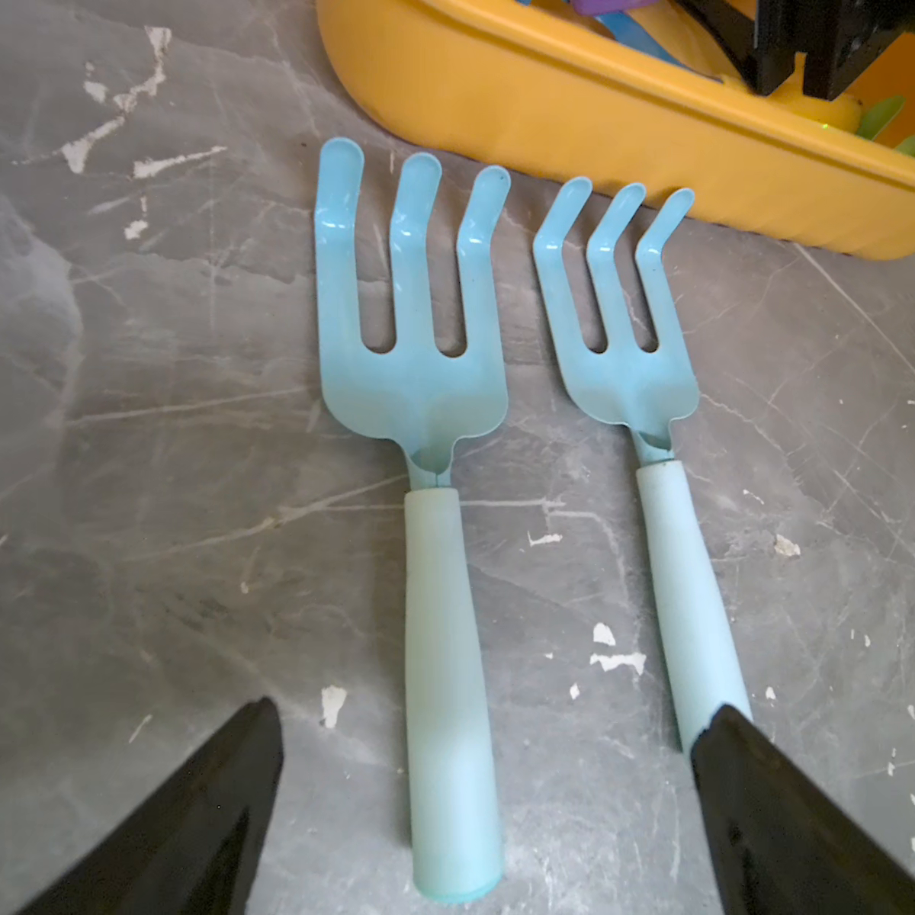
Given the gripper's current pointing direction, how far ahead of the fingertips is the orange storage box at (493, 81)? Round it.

Approximately 0.13 meters

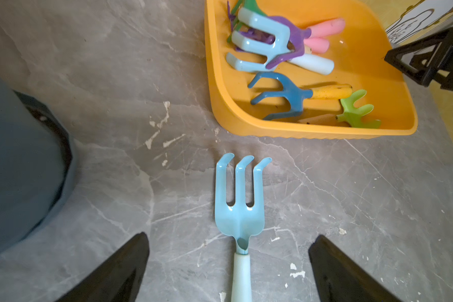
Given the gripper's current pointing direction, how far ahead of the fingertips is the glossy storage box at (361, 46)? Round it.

Approximately 0.34 meters

